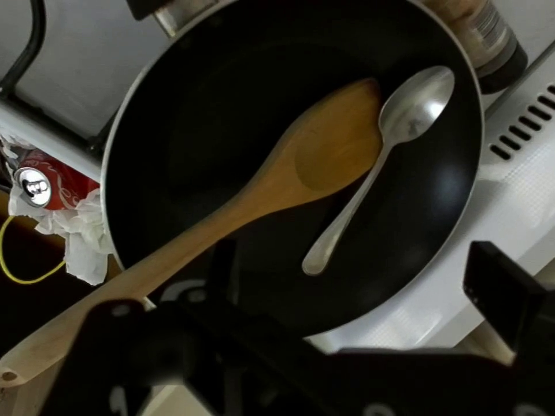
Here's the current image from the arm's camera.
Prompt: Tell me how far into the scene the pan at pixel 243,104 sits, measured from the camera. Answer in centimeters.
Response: 29.0 centimeters or so.

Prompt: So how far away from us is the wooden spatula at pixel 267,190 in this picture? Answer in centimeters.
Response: Maybe 28.1 centimeters.

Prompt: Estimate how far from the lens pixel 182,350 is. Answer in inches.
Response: Around 4.4 inches.

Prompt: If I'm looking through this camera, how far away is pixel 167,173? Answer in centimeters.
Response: 29.1 centimeters from the camera.

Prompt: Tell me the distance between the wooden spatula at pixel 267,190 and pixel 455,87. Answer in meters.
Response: About 0.145 meters apart.

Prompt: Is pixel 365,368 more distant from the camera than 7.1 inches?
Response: no

